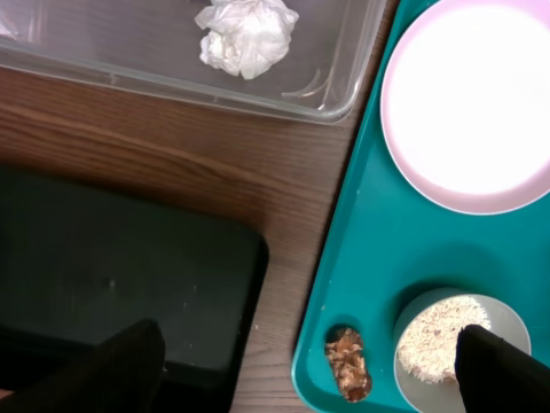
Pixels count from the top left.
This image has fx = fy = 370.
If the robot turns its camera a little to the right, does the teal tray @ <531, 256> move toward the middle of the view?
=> yes
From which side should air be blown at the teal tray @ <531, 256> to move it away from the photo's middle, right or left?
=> left
